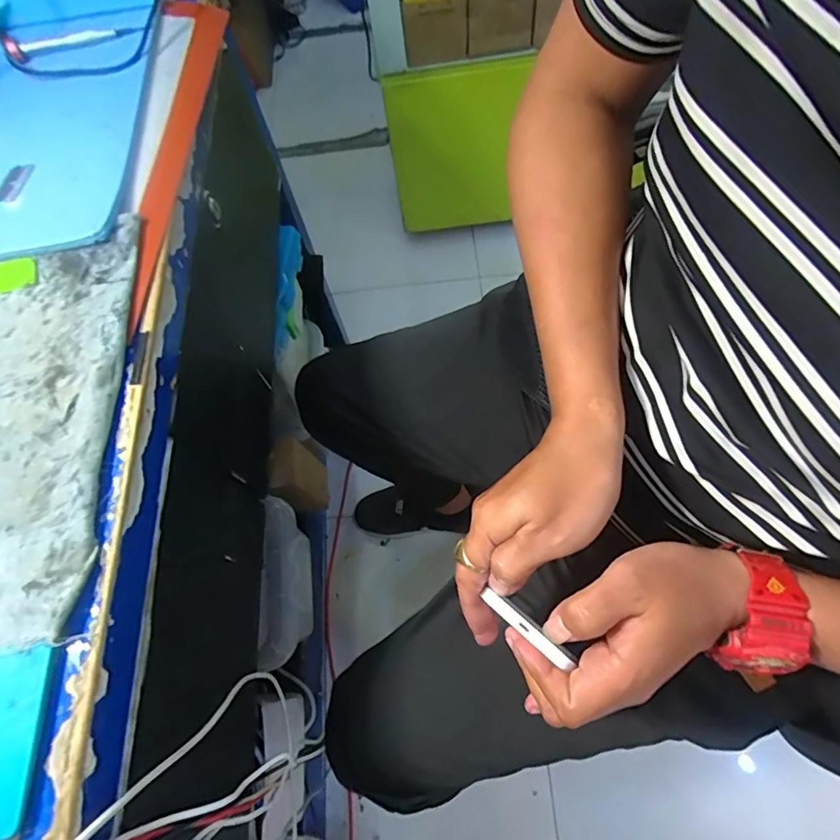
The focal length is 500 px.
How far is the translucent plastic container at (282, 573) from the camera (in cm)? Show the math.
Edge pixels: (280, 498), (271, 672)
Real span: about 24.6 cm
Span in the image = sqrt((280 - 271)^2 + (672 - 498)^2) = 174 px
Depth = focal length * real span / span in the image = 500 * 24.6 / 174 = 70.7 cm
